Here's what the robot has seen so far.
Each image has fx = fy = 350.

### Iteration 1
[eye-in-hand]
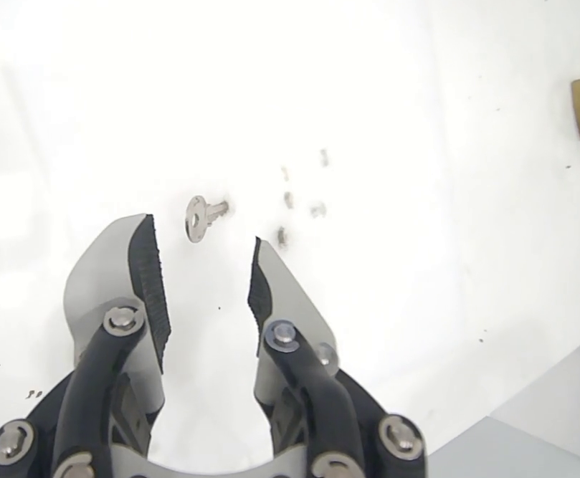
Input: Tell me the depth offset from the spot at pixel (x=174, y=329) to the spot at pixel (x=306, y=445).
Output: Just about -0.093 m.
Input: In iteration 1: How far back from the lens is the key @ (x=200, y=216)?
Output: 0.155 m, roughly.
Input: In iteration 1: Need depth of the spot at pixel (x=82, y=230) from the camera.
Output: Its depth is about 0.134 m.

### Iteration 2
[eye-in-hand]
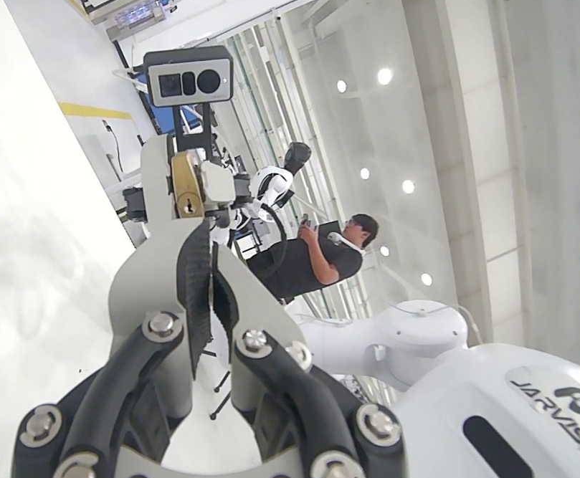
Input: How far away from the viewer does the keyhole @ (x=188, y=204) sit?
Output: It's 0.161 m away.
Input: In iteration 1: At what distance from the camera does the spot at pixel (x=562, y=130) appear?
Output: Roughly 0.274 m from the viewpoint.
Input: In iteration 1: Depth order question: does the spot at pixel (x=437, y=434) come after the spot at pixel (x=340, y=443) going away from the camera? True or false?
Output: true
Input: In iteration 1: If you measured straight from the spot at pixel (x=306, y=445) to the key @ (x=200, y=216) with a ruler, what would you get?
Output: ~0.111 m
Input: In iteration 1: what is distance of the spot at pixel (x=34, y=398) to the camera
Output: 0.133 m.
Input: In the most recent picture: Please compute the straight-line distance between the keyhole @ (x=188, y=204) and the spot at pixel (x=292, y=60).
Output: My estimate is 5.939 m.
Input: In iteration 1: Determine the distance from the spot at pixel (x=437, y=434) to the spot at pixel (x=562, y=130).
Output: That's roughly 0.237 m.
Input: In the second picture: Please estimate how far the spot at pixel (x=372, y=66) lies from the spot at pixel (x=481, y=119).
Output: Roughly 1.682 m.
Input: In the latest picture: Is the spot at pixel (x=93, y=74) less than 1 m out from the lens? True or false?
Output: false
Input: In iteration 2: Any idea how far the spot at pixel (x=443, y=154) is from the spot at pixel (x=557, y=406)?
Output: Approximately 4.437 m.
